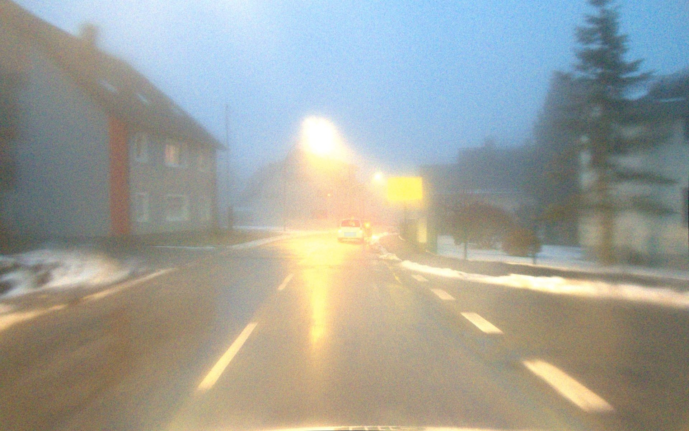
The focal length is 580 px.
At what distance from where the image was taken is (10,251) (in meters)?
14.1

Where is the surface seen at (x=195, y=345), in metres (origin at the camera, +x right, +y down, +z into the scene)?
(-1.79, 1.47, 6.73)

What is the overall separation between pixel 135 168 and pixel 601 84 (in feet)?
65.9

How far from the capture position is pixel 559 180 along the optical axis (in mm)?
18169

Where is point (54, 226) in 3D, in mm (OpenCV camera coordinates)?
(-13461, 635, 26350)

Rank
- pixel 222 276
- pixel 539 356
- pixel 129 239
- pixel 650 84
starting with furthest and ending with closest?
pixel 129 239, pixel 650 84, pixel 222 276, pixel 539 356

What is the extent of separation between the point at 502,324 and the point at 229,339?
3676 mm

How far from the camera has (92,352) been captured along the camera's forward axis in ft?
21.0

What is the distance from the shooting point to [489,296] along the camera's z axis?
1059 centimetres

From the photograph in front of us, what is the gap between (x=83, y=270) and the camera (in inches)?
550

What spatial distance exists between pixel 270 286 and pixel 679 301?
796 cm

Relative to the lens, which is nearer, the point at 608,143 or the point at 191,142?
the point at 608,143

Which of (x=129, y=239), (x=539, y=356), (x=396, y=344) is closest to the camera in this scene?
(x=539, y=356)

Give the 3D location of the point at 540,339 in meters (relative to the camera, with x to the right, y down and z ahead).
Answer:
(2.36, 1.50, 7.16)

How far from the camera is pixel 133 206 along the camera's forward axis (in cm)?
2665

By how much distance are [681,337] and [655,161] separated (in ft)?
51.4

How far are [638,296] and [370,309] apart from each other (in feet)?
19.7

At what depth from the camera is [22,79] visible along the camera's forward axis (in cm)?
2646

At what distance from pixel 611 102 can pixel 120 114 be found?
19.9m

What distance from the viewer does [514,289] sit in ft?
38.7

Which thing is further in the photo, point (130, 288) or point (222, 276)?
point (222, 276)

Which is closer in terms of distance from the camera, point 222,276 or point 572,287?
point 572,287

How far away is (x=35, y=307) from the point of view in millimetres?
9276
